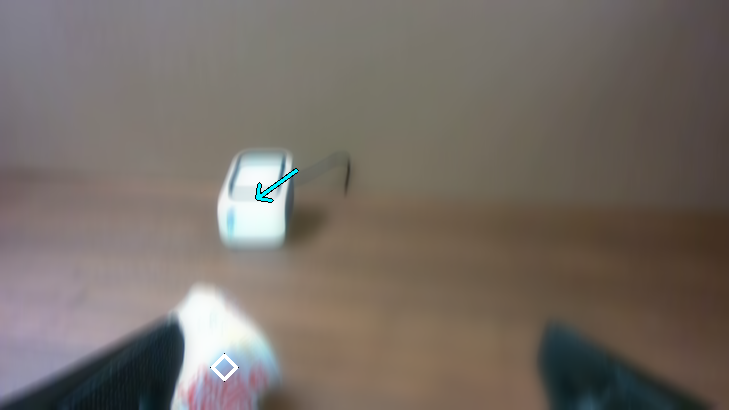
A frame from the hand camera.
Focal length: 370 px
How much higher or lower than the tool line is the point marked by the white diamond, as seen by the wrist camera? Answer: 0.113 m down
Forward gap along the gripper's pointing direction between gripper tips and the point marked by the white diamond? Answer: 0.090 m
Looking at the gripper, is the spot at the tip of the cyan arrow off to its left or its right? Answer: left
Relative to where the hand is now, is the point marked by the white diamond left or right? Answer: left
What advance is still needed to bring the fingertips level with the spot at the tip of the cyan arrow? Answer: 0.367 m
